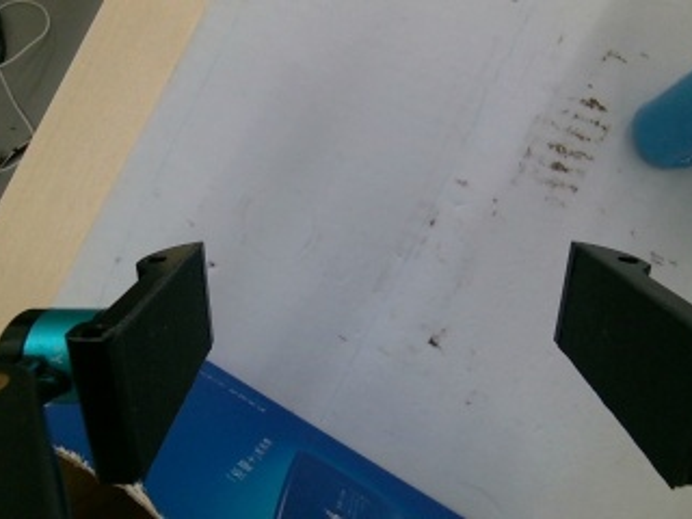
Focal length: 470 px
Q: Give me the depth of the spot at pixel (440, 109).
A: The depth is 30.6cm.
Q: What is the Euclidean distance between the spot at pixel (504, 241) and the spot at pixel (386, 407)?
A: That's roughly 12.9cm.
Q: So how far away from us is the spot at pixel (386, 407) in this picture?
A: I'd say 29.7cm.
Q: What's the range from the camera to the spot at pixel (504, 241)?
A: Maybe 29.6cm.
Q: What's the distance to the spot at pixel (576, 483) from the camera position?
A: The camera is 28.2cm from the spot at pixel (576, 483).
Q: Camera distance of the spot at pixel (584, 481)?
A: Close to 28.2cm.
